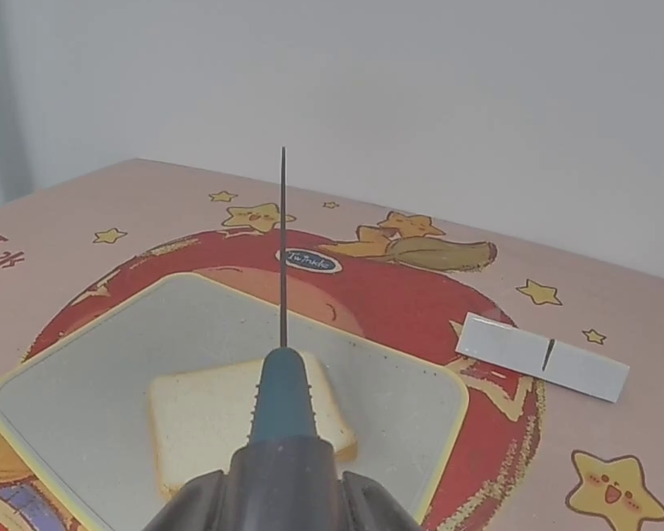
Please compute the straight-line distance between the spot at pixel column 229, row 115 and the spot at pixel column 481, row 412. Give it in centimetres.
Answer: They're about 46.5cm apart.
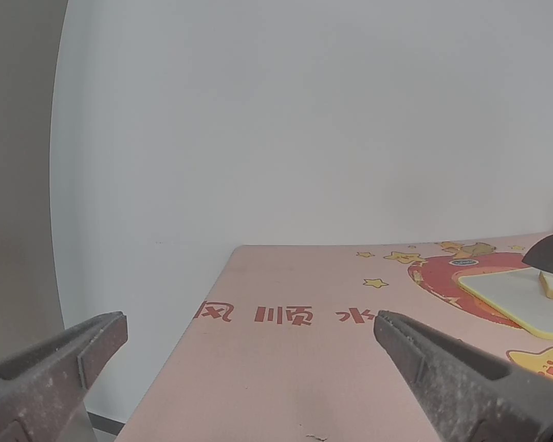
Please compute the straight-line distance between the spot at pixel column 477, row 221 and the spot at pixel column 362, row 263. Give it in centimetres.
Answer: They're about 38.2cm apart.
